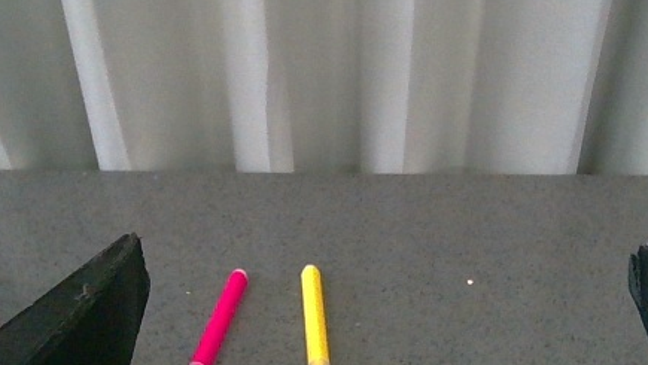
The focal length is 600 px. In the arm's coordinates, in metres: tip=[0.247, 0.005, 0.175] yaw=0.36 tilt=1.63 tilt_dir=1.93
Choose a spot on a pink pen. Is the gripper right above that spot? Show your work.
Pink pen: at (203, 359)
Where the gripper would land: below the image
Gap right in the image ≈ -0.108 m
Gap up in the image ≈ 0.221 m
Image right, in the arm's axes = (cos(yaw), sin(yaw)) = (cos(0.36), sin(0.36)) = (0.936, 0.352)
Image up, in the arm's axes = (-sin(yaw), cos(yaw)) = (-0.352, 0.936)
Move = gap right × image right + gap up × image up = -0.108 × (0.936, 0.352) + 0.221 × (-0.352, 0.936) = (-0.179, 0.169) m
New position = tip + move = (0.247, 0.005) + (-0.179, 0.169) = (0.068, 0.174) m
Distance to move = √((-0.179)² + 0.169²) = 0.246 m
Lined up (within 0.02 m)? 0.246 ≥ 0.02, so no
